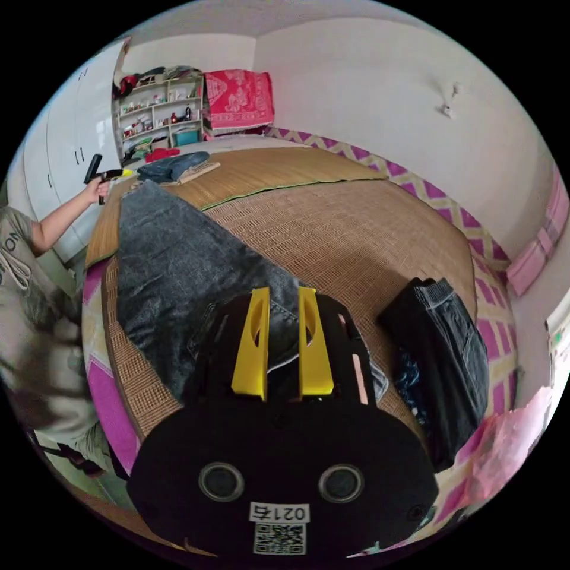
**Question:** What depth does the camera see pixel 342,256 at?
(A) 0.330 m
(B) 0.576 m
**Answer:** B

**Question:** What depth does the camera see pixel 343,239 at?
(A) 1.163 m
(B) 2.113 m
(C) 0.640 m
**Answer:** C

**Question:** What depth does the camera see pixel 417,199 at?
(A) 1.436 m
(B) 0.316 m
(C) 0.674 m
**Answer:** A

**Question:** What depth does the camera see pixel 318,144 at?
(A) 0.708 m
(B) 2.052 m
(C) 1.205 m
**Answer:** B

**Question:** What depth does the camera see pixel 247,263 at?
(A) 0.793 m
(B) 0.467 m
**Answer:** B

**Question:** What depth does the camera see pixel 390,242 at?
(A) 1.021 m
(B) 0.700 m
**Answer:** B

